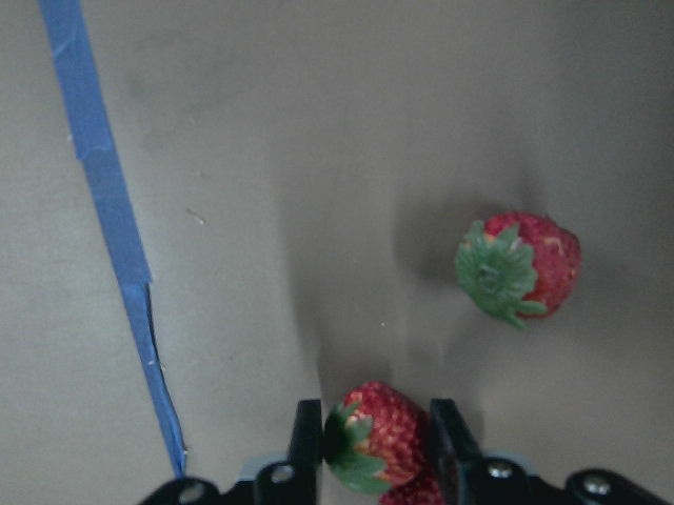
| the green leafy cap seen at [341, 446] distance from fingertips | 21 mm |
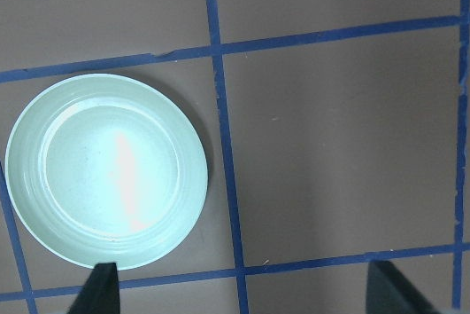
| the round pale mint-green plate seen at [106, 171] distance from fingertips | 292 mm |
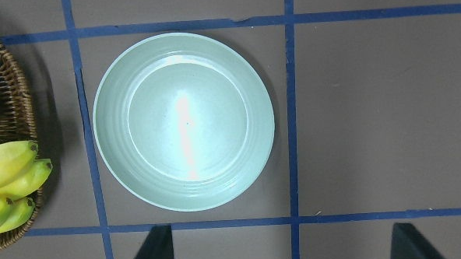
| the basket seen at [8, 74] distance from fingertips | 387 mm |
